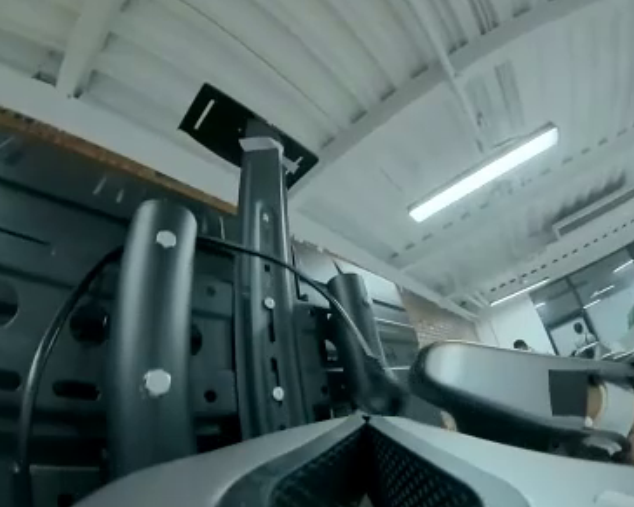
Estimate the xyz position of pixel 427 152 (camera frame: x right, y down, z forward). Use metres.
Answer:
(0.767, -0.747, 1.759)

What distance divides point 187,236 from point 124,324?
0.078 m

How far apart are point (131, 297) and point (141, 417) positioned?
0.226 ft

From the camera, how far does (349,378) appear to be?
0.247 meters

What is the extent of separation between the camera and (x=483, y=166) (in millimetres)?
1409

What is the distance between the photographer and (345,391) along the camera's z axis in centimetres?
25.2

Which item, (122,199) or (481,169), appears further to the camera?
(481,169)

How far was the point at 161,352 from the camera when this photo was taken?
0.436ft

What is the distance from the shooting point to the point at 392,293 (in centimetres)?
73.3

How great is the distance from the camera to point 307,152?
0.520 meters

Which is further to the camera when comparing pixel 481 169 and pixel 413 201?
pixel 413 201

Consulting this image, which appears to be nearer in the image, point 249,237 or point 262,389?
point 262,389

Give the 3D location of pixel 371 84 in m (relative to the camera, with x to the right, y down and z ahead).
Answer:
(0.283, -0.980, 1.396)

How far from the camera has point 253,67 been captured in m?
1.245

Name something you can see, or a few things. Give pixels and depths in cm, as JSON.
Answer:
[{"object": "pole", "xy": [262, 288], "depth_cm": 26.1}]

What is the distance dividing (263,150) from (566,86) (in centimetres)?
227.8

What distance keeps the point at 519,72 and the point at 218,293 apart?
81.21 inches

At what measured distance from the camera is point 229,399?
0.627 feet
